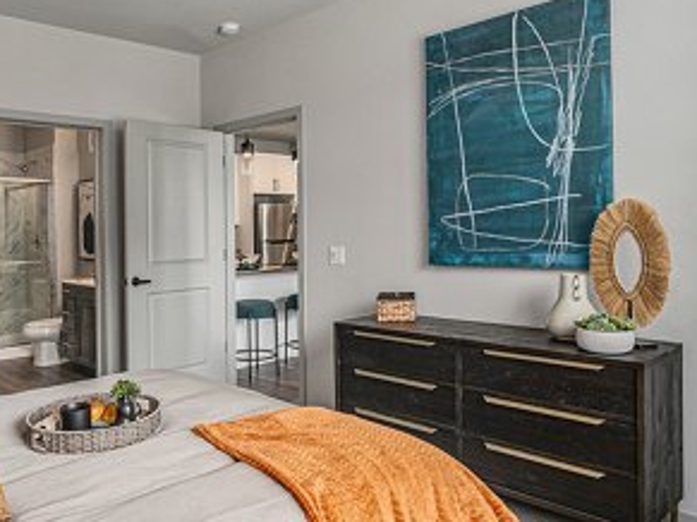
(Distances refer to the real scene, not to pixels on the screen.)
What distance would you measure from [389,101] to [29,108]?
2467 millimetres

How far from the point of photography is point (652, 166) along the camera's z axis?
115 inches

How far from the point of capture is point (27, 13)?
3966 millimetres

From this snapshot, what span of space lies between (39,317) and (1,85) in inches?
123

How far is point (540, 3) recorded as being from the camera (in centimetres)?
319

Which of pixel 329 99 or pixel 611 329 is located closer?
pixel 611 329

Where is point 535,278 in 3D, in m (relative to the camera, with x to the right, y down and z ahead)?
(0.89, 0.08, 3.28)

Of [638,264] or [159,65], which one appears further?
[159,65]

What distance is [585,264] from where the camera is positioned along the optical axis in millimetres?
3102

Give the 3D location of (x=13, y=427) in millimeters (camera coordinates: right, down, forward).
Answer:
(-1106, 546, 1985)

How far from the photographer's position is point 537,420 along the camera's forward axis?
276cm

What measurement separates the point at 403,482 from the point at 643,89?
215 cm

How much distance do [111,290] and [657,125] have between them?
364cm

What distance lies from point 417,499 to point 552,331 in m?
1.52

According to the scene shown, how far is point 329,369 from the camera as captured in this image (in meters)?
4.24

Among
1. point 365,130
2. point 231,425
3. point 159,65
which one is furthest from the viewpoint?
point 159,65

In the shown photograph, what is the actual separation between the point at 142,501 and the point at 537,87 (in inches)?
104

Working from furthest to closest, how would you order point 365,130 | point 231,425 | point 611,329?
point 365,130 > point 611,329 > point 231,425

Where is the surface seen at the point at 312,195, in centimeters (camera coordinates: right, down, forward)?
(-26, -45, 428)

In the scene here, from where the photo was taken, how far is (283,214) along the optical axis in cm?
706

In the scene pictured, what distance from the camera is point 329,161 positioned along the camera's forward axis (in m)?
4.16

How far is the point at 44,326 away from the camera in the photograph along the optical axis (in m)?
5.82
